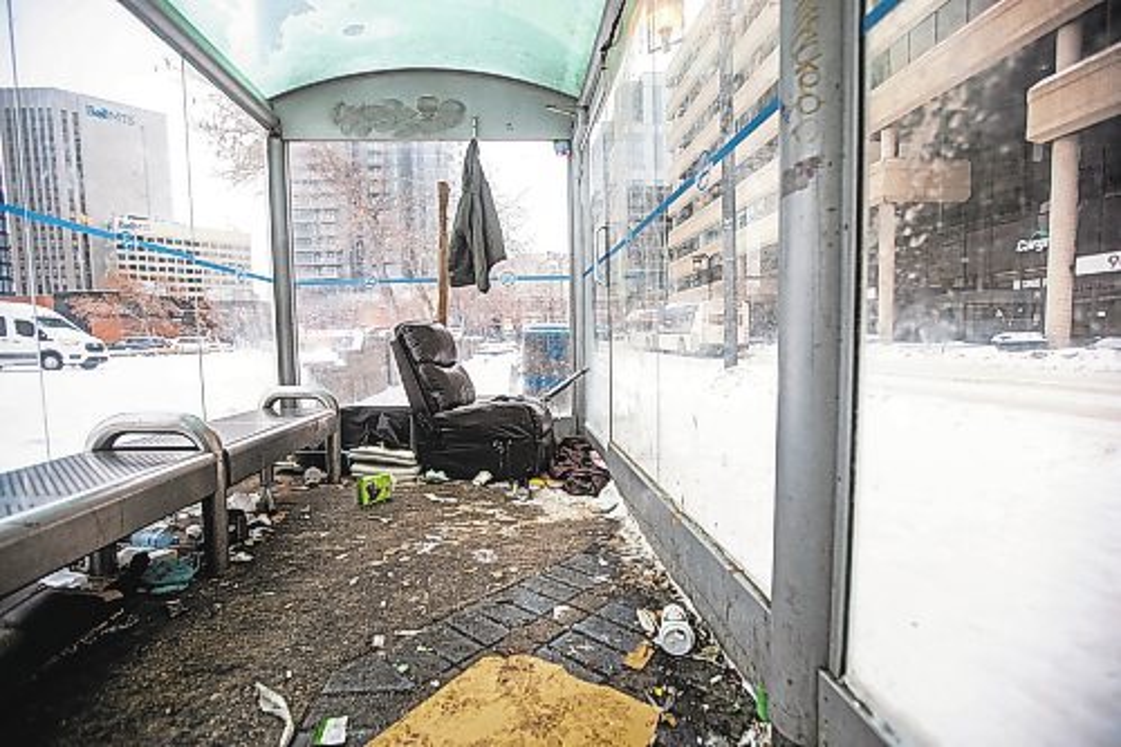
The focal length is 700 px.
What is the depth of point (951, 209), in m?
1.128
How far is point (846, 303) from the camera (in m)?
1.275
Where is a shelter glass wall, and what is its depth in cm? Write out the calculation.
Position in the image: (400, 265)
Edge pixels: (292, 234), (568, 297)
Apparent size = sqrt((568 - 292)**2 + (297 - 234)**2) = 283 px
Real size ~ 189.2 cm
Distance = focal length * real size / apparent size = 700 * 189.2 / 283 = 468.0 cm
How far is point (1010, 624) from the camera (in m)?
1.074
